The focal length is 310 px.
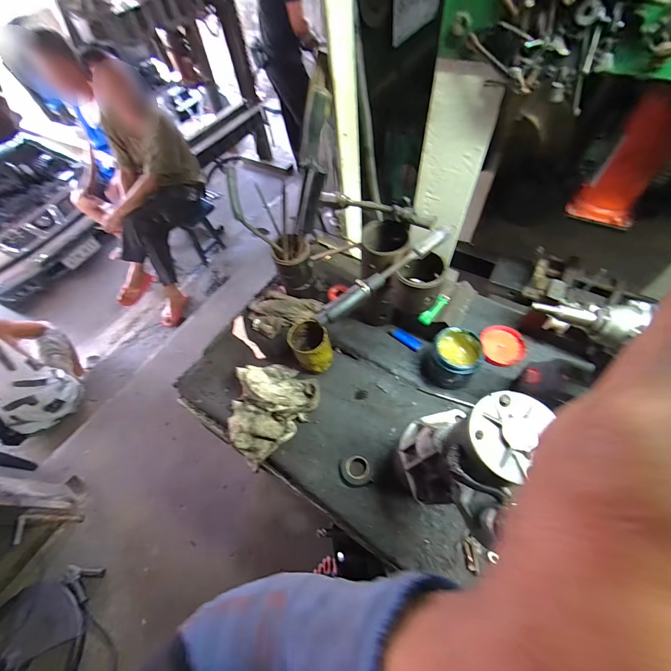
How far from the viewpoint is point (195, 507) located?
136.1cm

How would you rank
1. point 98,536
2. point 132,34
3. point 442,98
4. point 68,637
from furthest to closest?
point 132,34, point 98,536, point 68,637, point 442,98

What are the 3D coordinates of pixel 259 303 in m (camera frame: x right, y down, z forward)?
(-0.187, -0.080, 0.767)

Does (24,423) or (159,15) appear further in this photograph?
(159,15)

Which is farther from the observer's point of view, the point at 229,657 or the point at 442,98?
the point at 442,98

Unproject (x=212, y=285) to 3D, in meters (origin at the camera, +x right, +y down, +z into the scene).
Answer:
(-0.948, -0.383, 2.410)

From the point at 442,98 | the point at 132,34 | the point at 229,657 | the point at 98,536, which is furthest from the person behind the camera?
the point at 132,34

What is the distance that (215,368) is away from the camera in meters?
0.71

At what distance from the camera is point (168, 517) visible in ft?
4.47

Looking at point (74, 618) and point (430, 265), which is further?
point (74, 618)

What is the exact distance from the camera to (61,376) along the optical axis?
1844 mm

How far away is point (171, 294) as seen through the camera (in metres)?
2.27

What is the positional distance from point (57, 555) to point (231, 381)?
1.40 m

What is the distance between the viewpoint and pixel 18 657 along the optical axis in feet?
3.65

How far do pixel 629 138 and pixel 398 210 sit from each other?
1.680ft

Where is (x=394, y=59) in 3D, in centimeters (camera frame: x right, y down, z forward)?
(36.7, -171.4, 194.1)

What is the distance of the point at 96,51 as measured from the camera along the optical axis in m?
1.34

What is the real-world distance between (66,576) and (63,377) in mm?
1076

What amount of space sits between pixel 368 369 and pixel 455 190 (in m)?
0.46

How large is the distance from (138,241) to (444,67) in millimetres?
1921

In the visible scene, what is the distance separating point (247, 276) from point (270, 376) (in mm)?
1633

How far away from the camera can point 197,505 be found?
136.4 cm

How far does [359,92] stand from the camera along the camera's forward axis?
0.53 meters
